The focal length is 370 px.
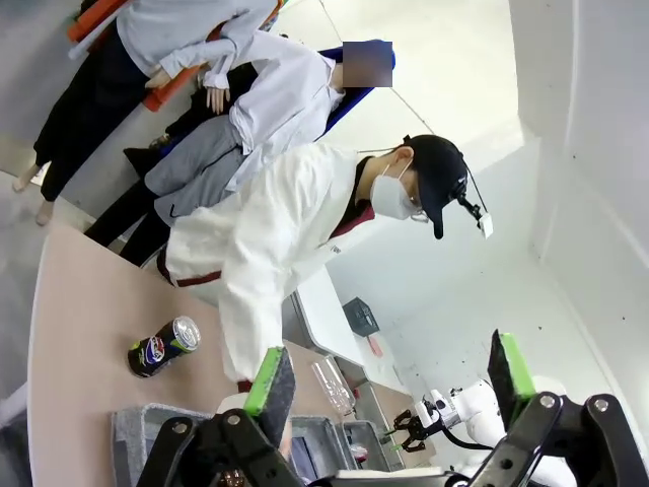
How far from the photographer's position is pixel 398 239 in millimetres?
2594

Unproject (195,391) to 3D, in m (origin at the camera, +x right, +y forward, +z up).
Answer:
(-0.252, 0.648, -0.276)

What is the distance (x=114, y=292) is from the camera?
0.58m

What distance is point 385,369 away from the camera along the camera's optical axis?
253.2 cm

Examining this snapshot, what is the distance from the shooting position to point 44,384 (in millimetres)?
360

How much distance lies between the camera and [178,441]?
0.289 feet

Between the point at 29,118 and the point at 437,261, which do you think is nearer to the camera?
the point at 29,118

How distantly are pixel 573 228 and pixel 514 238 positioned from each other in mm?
821

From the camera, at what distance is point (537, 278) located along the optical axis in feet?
10.77

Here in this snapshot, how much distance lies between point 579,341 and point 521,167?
1.86 metres

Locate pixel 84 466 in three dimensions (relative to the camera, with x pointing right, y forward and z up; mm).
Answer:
(-314, 346, -284)

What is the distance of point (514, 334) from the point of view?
3.18m

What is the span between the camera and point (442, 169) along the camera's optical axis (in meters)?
0.81

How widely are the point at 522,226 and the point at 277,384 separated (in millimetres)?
3442

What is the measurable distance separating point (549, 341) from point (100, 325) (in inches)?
142.57

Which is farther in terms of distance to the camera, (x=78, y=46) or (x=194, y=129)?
(x=194, y=129)

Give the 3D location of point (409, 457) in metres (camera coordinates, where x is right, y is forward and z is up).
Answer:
(0.509, 1.930, -1.252)

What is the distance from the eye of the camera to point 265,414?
0.348ft

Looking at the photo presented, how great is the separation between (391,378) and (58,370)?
2475 millimetres

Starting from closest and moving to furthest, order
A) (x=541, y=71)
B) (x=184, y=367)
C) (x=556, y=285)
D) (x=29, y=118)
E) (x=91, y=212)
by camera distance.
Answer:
(x=184, y=367)
(x=29, y=118)
(x=541, y=71)
(x=91, y=212)
(x=556, y=285)

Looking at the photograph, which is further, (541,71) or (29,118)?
(541,71)

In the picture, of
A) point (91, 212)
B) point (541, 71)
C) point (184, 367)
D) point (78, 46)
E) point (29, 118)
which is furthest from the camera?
point (91, 212)

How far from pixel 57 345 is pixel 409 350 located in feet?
11.46
